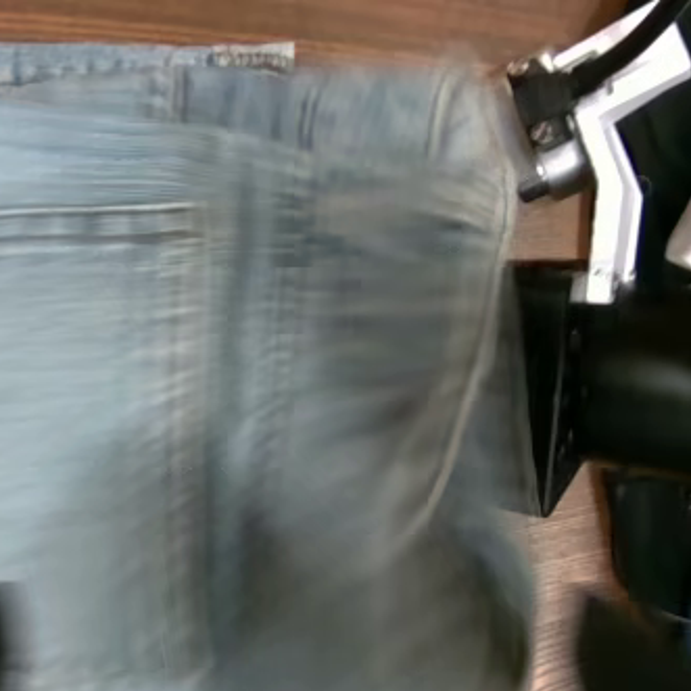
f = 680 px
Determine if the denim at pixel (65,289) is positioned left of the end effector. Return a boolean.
True
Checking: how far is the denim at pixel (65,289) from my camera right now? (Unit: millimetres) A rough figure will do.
That's 227 mm.
